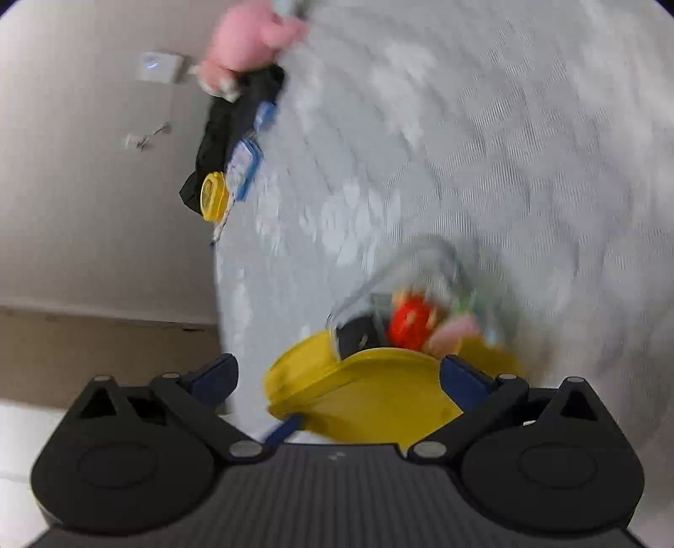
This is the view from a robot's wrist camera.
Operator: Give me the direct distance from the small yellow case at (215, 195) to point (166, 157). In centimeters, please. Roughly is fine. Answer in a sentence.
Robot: The small yellow case at (215, 195) and point (166, 157) are 67 centimeters apart.
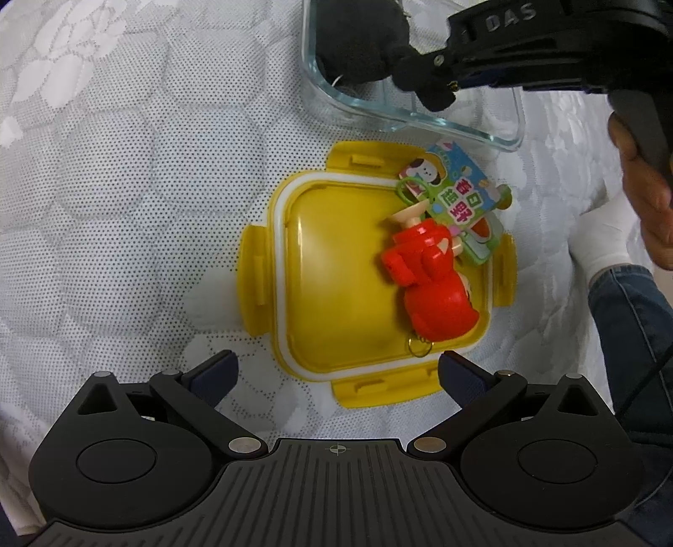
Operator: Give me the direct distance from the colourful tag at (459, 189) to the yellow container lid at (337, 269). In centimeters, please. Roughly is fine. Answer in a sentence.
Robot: The colourful tag at (459, 189) and the yellow container lid at (337, 269) are 10 centimeters apart.
